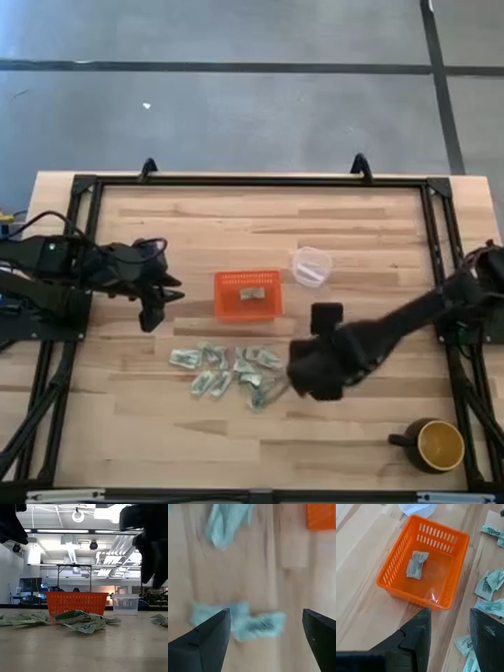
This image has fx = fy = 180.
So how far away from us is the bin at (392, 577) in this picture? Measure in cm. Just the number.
30.0

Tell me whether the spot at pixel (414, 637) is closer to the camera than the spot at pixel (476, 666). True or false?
True

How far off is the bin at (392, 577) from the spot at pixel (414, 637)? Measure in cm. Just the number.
23.7

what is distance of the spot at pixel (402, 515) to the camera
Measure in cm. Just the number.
38.0

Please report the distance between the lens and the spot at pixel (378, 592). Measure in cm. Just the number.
30.2

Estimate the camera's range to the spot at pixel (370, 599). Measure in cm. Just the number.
29.6

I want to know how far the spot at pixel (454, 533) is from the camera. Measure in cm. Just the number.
31.0

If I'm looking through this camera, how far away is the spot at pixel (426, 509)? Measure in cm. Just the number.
35.6

